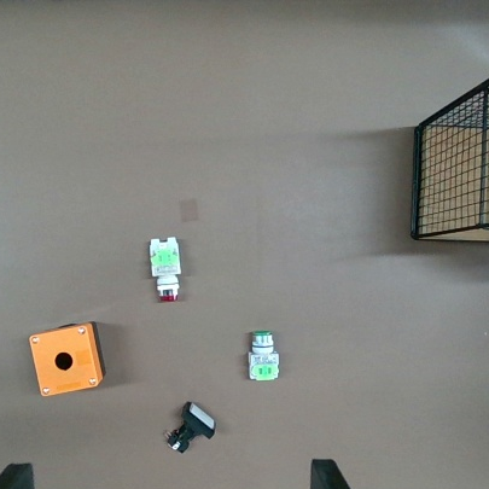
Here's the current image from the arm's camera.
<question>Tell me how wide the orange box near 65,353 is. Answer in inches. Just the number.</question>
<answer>3.1</answer>
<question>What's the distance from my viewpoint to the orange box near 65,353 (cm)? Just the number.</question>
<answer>57.8</answer>
